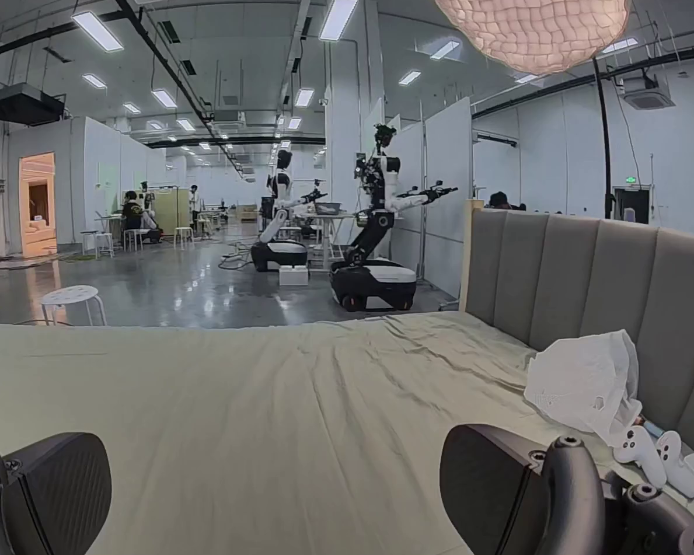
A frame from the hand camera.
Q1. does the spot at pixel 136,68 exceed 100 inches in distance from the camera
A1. Yes

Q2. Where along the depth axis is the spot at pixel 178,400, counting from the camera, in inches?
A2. 21.1 inches, roughly.

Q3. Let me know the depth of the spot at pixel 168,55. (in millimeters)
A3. I'd estimate 5028 millimeters.

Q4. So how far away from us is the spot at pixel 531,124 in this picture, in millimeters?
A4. 6578 millimeters.

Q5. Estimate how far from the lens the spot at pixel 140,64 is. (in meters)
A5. It's about 5.057 meters away.

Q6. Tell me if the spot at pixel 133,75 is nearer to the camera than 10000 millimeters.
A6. Yes

